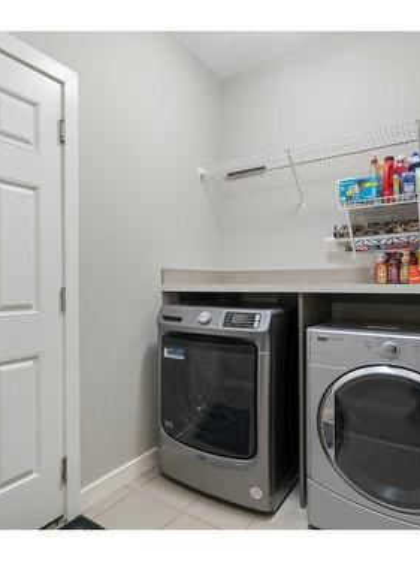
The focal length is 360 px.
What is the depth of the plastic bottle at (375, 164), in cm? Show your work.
Opposite edges: (374, 155), (375, 175)
Actual size: about 11.5 cm
Size in pixels = sqrt((375 - 374)^2 + (175 - 155)^2) = 20 px
Distance from the camera = focal length * actual size / size in pixels = 360 * 11.5 / 20 = 207.0 cm
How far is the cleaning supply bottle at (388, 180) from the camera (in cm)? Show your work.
Opposite edges: (387, 155), (387, 199)
Actual size: about 23.2 cm
Size in pixels = 199 - 155 = 44 px
Distance from the camera = focal length * actual size / size in pixels = 360 * 23.2 / 44 = 189.8 cm
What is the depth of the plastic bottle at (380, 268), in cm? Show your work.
Opposite edges: (381, 252), (381, 283)
Actual size: about 16.9 cm
Size in pixels = 283 - 252 = 31 px
Distance from the camera = focal length * actual size / size in pixels = 360 * 16.9 / 31 = 196.3 cm
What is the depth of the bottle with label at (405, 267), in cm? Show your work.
Opposite edges: (406, 250), (404, 283)
Actual size: about 17.5 cm
Size in pixels = sqrt((406 - 404)^2 + (283 - 250)^2) = 33 px
Distance from the camera = focal length * actual size / size in pixels = 360 * 17.5 / 33 = 190.9 cm
